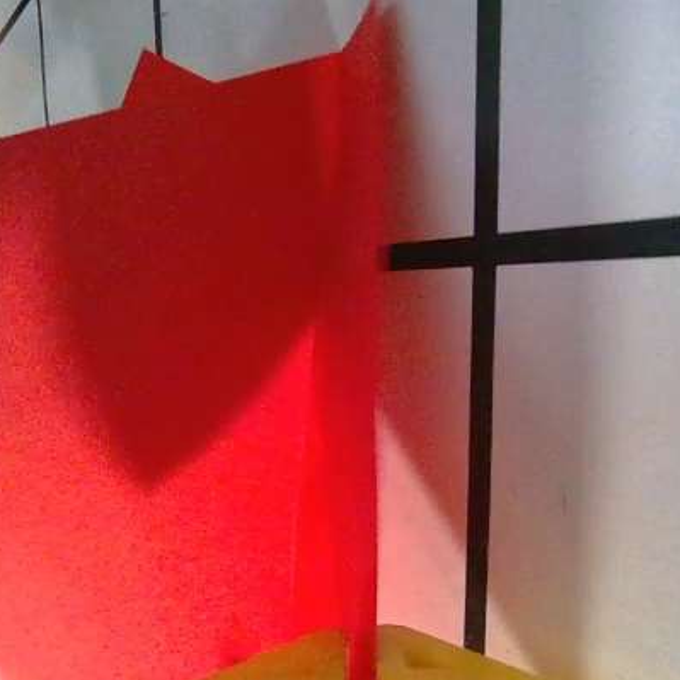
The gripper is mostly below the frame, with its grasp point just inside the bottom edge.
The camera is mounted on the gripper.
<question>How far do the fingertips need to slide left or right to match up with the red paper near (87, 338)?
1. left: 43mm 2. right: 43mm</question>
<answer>1</answer>
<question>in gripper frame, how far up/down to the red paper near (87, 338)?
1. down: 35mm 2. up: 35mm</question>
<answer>2</answer>
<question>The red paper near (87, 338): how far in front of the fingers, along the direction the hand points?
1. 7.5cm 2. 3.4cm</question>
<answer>2</answer>
